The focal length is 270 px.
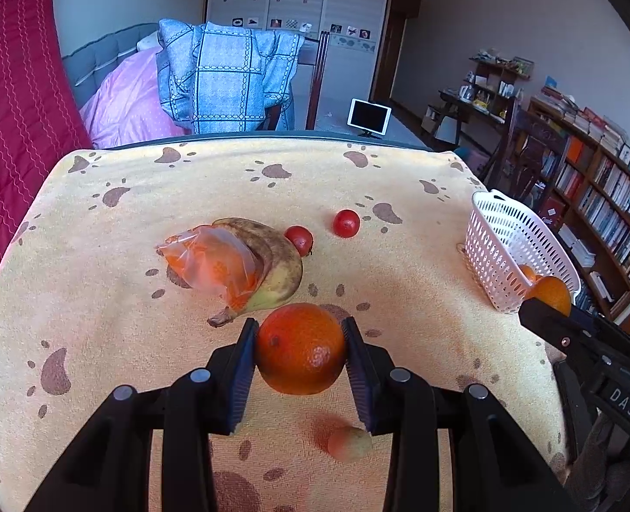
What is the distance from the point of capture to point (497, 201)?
11.55 inches

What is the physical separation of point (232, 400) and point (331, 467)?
125 millimetres

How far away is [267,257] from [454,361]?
0.190 meters

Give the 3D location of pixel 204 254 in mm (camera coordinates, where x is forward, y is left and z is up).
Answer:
(181, 79, 1)

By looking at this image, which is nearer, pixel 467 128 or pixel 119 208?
pixel 119 208

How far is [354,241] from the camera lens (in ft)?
0.947

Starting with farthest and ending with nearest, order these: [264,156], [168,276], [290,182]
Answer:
[264,156] > [290,182] > [168,276]

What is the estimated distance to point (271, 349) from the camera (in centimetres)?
9.8

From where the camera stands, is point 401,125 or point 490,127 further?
point 490,127

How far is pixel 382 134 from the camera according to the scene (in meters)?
1.374

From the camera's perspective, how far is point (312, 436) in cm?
15.2

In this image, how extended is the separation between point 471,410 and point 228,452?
0.151 m

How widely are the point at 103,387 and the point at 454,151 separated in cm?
340.6

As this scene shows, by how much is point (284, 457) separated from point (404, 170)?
17.64 inches

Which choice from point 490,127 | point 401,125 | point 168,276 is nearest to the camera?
point 168,276

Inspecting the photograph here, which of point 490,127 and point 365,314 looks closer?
point 365,314

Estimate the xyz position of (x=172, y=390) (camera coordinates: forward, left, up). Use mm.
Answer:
(65, 43, -41)

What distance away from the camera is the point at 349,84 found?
122.79 inches

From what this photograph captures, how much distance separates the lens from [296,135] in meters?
0.477

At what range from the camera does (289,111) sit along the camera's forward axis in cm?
80.8

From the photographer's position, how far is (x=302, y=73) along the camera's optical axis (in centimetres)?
297.1

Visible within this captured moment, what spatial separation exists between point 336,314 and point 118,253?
224 millimetres

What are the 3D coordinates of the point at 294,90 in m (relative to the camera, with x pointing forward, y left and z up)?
(3.113, 0.250, 2.248)
